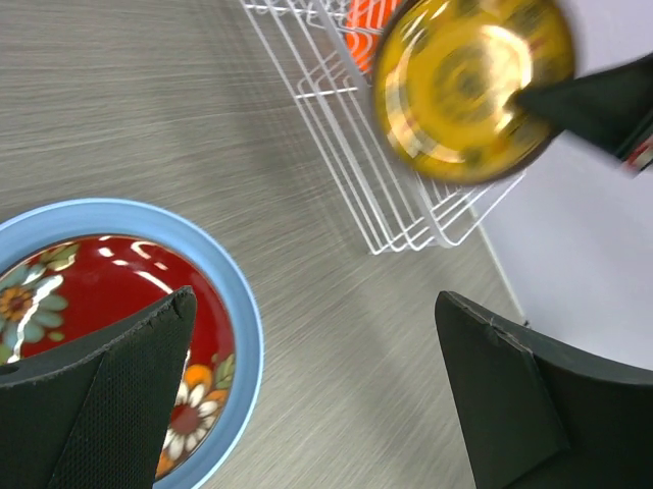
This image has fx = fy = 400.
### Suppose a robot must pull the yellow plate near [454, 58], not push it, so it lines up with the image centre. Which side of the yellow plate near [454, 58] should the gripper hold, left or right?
left

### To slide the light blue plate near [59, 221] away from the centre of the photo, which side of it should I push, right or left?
right

